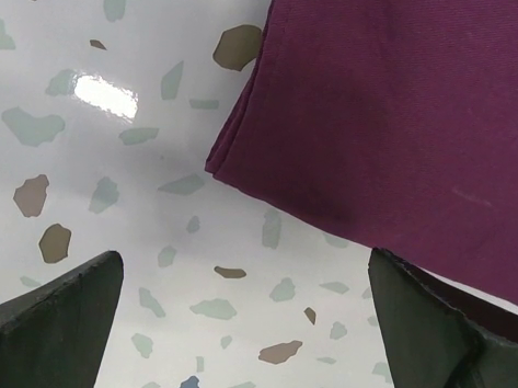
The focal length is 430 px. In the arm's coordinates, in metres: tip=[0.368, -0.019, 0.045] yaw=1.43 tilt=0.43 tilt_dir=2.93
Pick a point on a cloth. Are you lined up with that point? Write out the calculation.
Cloth: at (422, 114)
Going straight down, the gripper lands at: (246, 213)
Error right in the image ~ 0.066 m
Error up in the image ~ 0.043 m
Image right, in the arm's axes = (cos(yaw), sin(yaw)) = (cos(1.43), sin(1.43)) = (0.140, 0.990)
Image up, in the arm's axes = (-sin(yaw), cos(yaw)) = (-0.990, 0.140)
Move = error right * image right + error up * image up = 0.066 * (0.140, 0.990) + 0.043 * (-0.990, 0.140) = (-0.033, 0.071) m
New position = tip + move = (0.368, -0.019) + (-0.033, 0.071) = (0.335, 0.052) m
Distance to move = sqrt((-0.033)**2 + 0.071**2) = 0.078 m
Lined up (within 0.02 m)? 0.078 >= 0.02, so no
